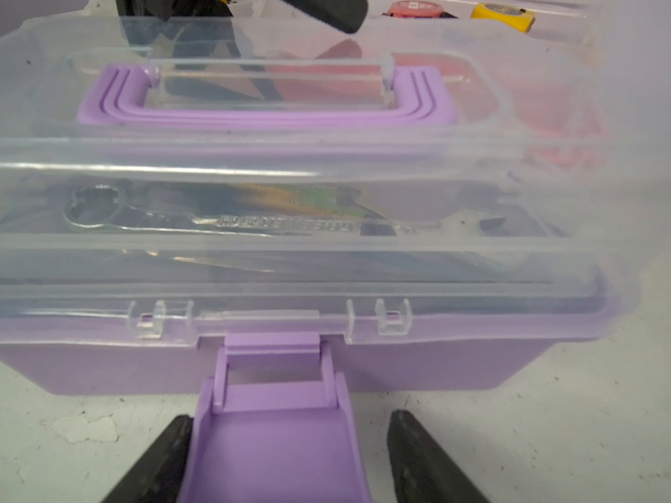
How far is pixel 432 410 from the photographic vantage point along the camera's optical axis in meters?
0.168

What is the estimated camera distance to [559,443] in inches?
6.67

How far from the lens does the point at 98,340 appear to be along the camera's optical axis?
0.086 metres

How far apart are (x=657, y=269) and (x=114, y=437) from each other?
1.232 ft

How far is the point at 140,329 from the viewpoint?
3.48 inches

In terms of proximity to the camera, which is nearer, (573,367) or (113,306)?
(113,306)

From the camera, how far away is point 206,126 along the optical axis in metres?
0.087

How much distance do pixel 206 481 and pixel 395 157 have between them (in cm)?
9.5

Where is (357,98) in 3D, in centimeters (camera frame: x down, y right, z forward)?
(-4.9, 0.7, 10.9)

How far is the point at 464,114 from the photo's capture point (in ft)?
0.333

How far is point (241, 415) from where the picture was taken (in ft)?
0.292

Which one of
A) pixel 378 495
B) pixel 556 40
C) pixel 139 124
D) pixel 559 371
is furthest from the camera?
pixel 556 40

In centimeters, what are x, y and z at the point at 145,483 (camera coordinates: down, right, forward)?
(4.7, -4.2, 6.1)

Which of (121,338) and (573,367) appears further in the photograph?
(573,367)

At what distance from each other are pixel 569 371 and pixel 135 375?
234mm

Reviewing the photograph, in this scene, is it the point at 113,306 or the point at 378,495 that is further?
the point at 378,495

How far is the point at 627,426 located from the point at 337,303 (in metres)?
0.182

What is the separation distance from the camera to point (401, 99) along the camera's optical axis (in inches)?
4.06

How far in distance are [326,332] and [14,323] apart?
9.7 centimetres

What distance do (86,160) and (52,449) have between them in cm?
13.8

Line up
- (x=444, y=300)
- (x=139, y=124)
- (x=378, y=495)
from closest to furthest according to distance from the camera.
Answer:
(x=139, y=124)
(x=444, y=300)
(x=378, y=495)

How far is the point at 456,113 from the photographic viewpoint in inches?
3.92

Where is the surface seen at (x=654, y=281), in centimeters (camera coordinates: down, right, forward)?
(2.1, 22.7, 25.9)
